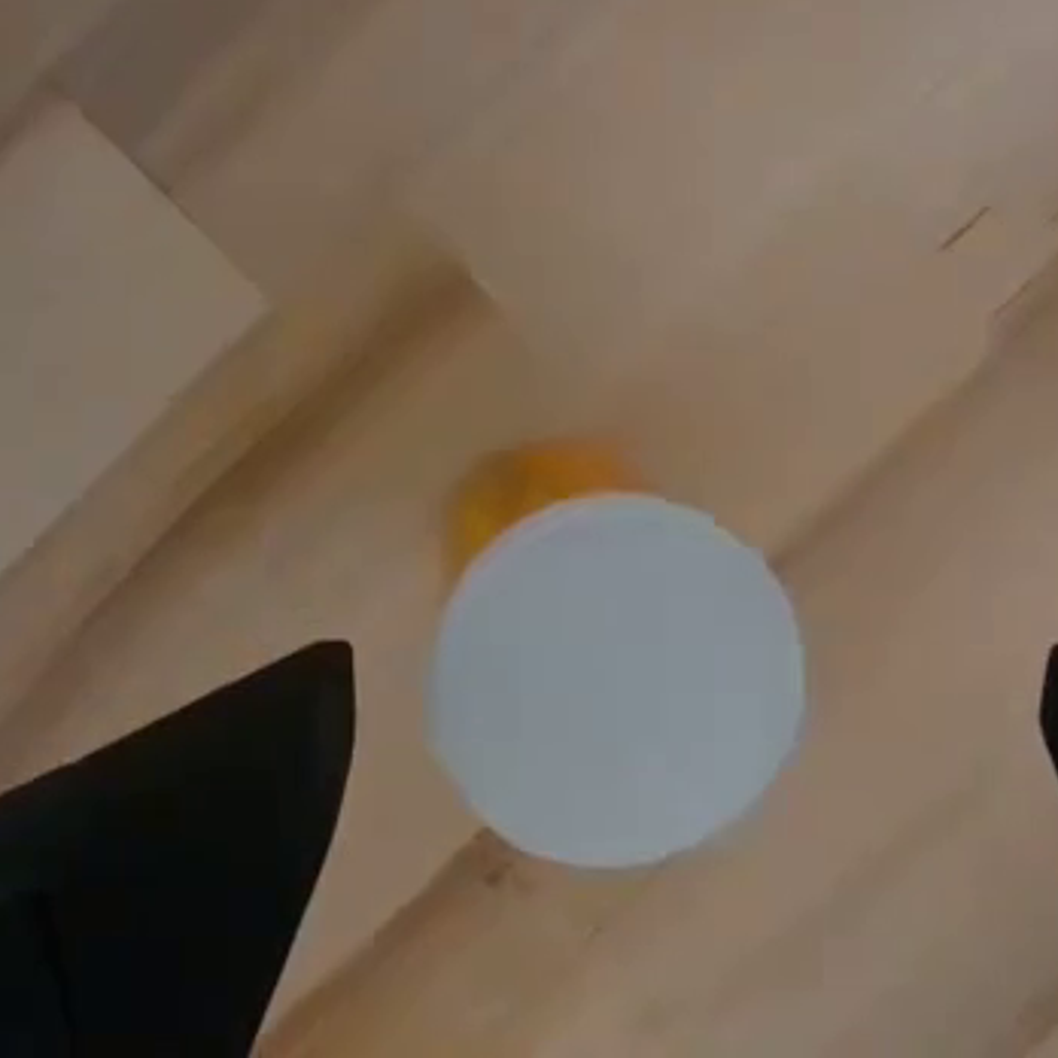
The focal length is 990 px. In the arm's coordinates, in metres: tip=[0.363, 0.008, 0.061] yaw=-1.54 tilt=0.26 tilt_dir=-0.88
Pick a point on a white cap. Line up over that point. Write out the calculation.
White cap: pixel (621, 667)
Going straight down, the gripper lands at: (703, 678)
Gap right in the picture ≈ -0.010 m
Gap up in the picture ≈ 0.001 m
Picture right, in the arm's axes = (cos(yaw), sin(yaw)) = (cos(-1.54), sin(-1.54)) = (0.031, -1.000)
Picture up, in the arm's axes = (-sin(yaw), cos(yaw)) = (1.000, 0.031)
Move = gap right × picture right + gap up × picture up = -0.010 × (0.031, -1.000) + 0.001 × (1.000, 0.031) = (0.001, 0.010) m
Goal = tip + move = (0.363, 0.008) + (0.001, 0.010) = (0.364, 0.018) m
Distance to move = √(0.001² + 0.010²) = 0.010 m
Lined up to begin with (within 0.02 m)? 0.010 < 0.02, so yes
